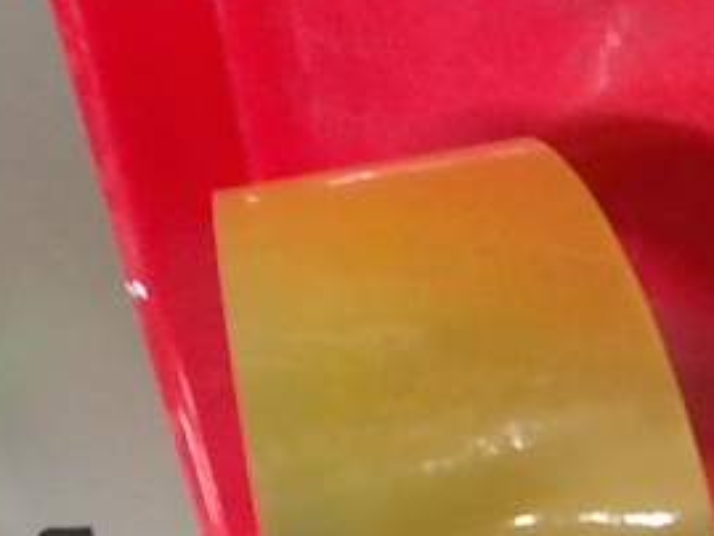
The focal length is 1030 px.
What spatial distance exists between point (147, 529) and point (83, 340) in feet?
0.321

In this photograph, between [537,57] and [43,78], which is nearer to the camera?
[537,57]

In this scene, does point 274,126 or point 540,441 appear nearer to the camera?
point 540,441

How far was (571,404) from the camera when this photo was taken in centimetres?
11.9

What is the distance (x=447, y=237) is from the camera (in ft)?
0.443

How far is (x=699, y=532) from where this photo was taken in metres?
0.116

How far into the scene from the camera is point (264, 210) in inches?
5.76

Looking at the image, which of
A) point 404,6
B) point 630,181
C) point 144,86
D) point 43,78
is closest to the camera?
point 630,181

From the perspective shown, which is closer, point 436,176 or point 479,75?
point 436,176

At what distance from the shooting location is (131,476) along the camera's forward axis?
0.448 metres

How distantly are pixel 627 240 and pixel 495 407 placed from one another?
0.069 metres

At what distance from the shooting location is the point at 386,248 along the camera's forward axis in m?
0.135

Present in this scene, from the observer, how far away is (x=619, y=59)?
0.161 metres

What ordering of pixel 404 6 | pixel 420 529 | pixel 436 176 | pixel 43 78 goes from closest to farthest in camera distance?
pixel 420 529
pixel 436 176
pixel 404 6
pixel 43 78

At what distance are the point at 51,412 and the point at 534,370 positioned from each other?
409 mm

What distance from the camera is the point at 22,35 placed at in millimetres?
336

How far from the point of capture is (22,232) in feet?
1.367

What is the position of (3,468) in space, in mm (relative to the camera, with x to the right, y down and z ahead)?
(-195, 111, 612)

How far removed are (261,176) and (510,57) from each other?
98mm

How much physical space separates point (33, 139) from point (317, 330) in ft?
0.884

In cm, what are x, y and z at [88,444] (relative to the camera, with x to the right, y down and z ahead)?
(-11.6, 7.6, 47.4)

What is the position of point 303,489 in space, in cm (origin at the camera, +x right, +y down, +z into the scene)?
(-0.5, 2.4, 11.7)

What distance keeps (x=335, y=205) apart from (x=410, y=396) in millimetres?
35
